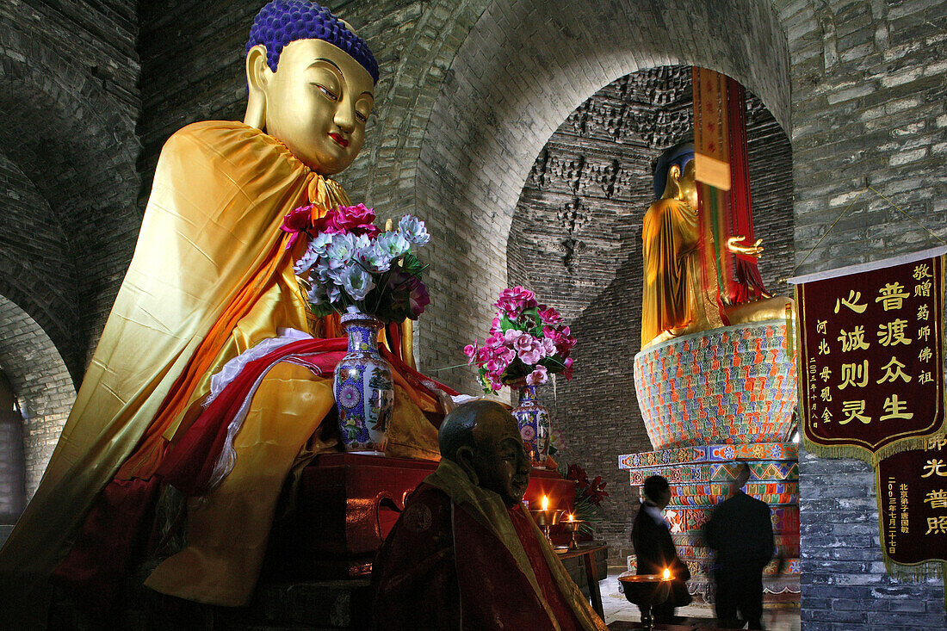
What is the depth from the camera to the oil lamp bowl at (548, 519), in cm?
308.2
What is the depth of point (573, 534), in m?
3.246
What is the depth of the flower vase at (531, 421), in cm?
335.2
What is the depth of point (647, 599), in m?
2.506
